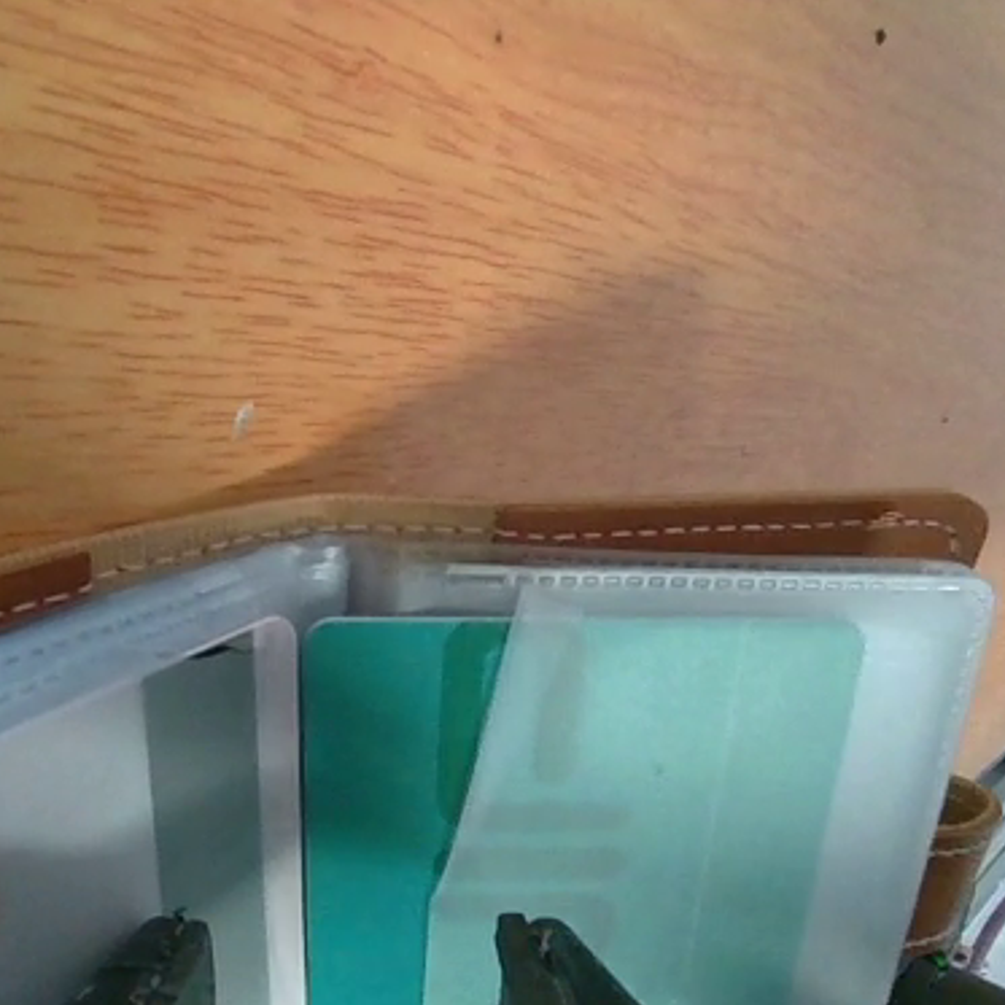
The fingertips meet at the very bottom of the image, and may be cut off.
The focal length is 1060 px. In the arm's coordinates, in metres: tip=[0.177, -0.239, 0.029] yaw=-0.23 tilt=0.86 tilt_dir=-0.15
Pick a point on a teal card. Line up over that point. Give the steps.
Teal card: at (645, 798)
Going straight down, the gripper lands at: (255, 915)
Gap right in the image ≈ 0.031 m
Gap up in the image ≈ 0.009 m
Image right, in the arm's axes = (cos(yaw), sin(yaw)) = (cos(-0.23), sin(-0.23)) = (0.974, -0.228)
Image up, in the arm's axes = (-sin(yaw), cos(yaw)) = (0.228, 0.974)
Move = gap right × image right + gap up × image up = 0.031 × (0.974, -0.228) + 0.009 × (0.228, 0.974) = (0.032, 0.002) m
Goal = tip + move = (0.177, -0.239) + (0.032, 0.002) = (0.209, -0.237) m
Distance to move = √(0.032² + 0.002²) = 0.032 m
Lined up already (within 0.02 m)? 0.032 ≥ 0.02, so no
